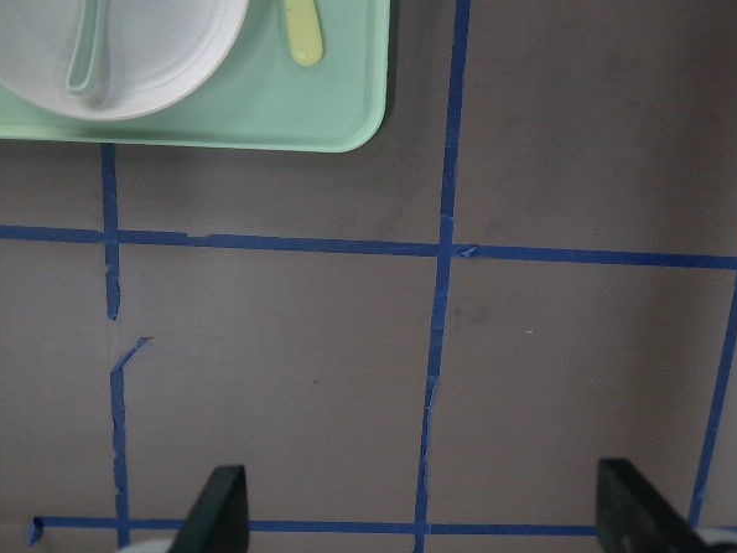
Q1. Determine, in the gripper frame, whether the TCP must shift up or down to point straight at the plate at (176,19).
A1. up

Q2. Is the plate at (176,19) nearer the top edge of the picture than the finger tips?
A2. yes

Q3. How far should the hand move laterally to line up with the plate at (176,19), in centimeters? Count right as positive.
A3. -14.7

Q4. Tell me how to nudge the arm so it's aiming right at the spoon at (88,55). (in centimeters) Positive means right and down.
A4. [-20.6, -17.6]

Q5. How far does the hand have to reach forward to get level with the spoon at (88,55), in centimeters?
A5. 24.1

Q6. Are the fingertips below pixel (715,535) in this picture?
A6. no

